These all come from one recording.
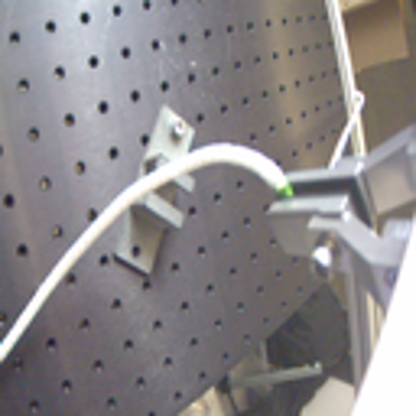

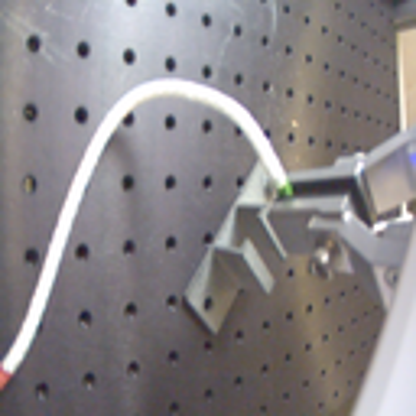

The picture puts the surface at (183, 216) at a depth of 18.5 cm.
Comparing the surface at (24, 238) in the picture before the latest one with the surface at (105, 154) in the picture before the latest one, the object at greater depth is the surface at (105, 154) in the picture before the latest one.
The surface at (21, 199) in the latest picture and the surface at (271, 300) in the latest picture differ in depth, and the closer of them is the surface at (21, 199) in the latest picture.
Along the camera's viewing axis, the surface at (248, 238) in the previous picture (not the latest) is 29.0 cm out.
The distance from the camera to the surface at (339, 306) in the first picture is 126.9 cm.
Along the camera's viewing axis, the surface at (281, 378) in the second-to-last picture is 114.7 cm out.
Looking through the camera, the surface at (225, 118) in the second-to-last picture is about 27.4 cm away.
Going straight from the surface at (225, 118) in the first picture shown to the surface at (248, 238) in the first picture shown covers 7.9 cm.
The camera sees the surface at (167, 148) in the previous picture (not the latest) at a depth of 24.1 cm.
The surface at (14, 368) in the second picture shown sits 12.6 cm from the camera.
